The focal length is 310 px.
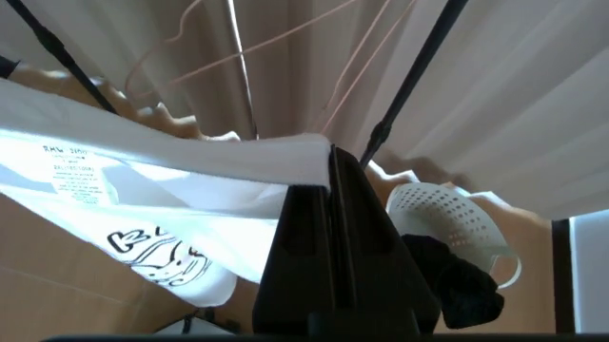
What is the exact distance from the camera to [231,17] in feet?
2.50

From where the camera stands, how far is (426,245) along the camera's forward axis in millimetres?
1201

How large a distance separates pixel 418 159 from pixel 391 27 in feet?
2.25

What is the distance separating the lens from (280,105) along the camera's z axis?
113.9 cm

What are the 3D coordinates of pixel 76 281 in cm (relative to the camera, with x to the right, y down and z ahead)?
(-90.4, 43.3, 122.2)

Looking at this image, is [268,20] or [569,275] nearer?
[268,20]

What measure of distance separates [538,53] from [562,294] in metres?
1.15

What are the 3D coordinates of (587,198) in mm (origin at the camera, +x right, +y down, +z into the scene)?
(1072, 92, 1147)

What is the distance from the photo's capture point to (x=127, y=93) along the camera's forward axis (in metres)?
1.34

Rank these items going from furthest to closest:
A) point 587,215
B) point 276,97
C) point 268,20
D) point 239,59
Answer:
point 587,215
point 276,97
point 239,59
point 268,20

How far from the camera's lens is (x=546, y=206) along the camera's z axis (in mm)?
1311

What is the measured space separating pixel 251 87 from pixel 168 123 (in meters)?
0.68

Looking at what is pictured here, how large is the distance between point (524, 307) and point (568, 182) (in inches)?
22.86

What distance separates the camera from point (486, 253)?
1092 millimetres

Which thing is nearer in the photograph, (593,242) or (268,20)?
(268,20)

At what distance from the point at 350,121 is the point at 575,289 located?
3.771 feet

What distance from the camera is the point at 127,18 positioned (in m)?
0.87

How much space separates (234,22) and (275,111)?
429 mm

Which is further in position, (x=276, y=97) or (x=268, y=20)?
(x=276, y=97)

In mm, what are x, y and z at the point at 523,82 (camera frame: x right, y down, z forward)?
(537, -223, 740)

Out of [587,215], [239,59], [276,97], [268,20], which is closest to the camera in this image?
[268,20]

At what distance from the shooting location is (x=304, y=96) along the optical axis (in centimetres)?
102.6

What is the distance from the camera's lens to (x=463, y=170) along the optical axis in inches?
48.04
